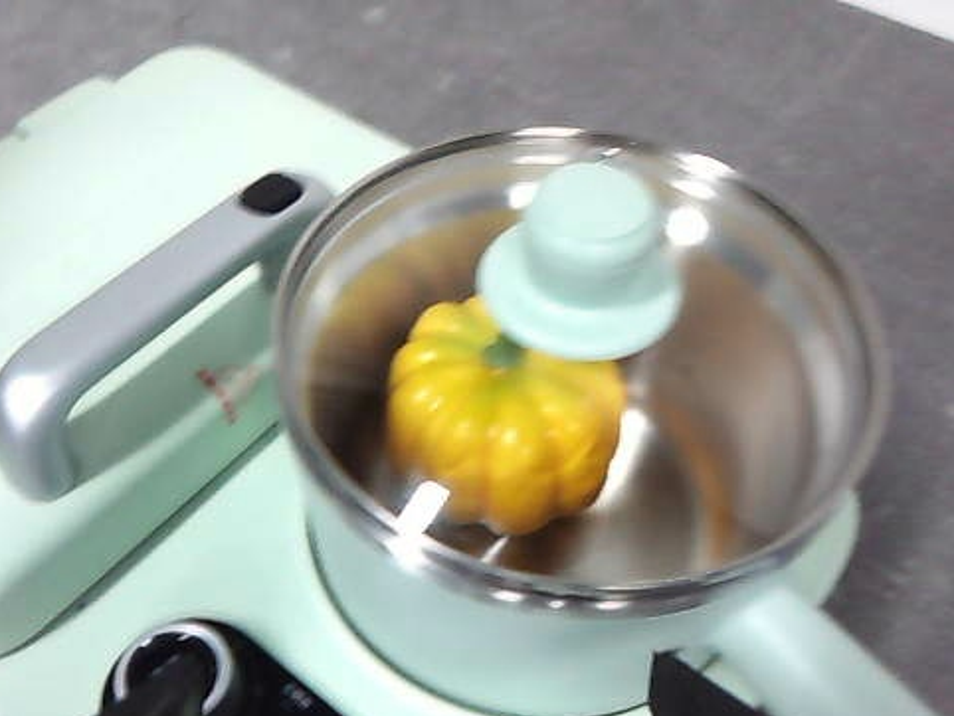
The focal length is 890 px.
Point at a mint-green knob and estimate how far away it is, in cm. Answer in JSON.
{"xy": [582, 260], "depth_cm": 19.8}
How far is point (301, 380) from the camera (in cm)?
24.0
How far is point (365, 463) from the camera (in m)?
0.284
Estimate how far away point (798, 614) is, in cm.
21.8
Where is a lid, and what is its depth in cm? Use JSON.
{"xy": [584, 378], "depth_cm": 27.5}
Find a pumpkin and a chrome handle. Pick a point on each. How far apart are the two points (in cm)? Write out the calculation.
Pumpkin: pixel (503, 438), depth ≈ 26.8 cm
Chrome handle: pixel (119, 327), depth ≈ 26.2 cm
Offset in the image plane ≈ 11.7 cm
Depth offset = 26.8 - 26.2 = 0.6 cm
Distance = √(offset in the image plane² + depth offset²) = √(11.7² + 0.6²) = 11.7 cm
